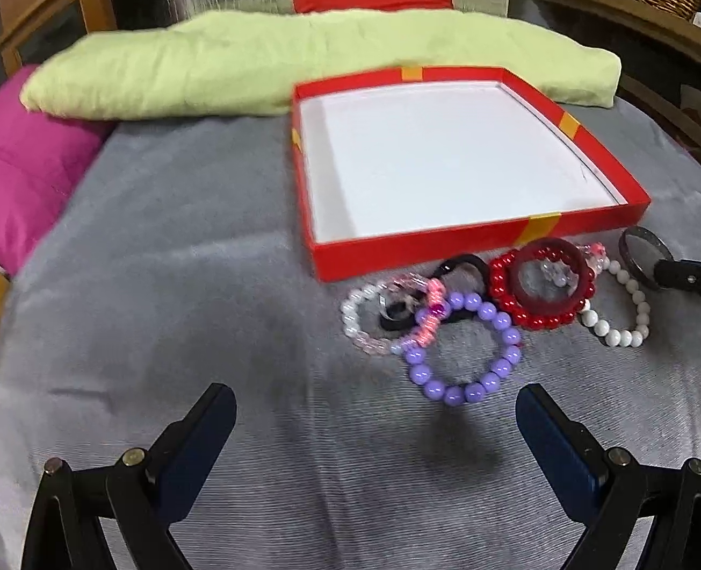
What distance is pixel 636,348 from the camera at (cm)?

Approximately 13.5 cm.

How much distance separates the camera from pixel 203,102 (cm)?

Approximately 31.3 cm.

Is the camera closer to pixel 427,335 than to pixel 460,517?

Nope.

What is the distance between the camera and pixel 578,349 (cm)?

Approximately 14.3 cm.

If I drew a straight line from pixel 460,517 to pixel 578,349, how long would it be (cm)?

Approximately 10.5 cm.

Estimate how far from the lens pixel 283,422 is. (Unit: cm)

Approximately 14.1 cm.

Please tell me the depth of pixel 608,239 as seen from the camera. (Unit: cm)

Approximately 18.7 cm.

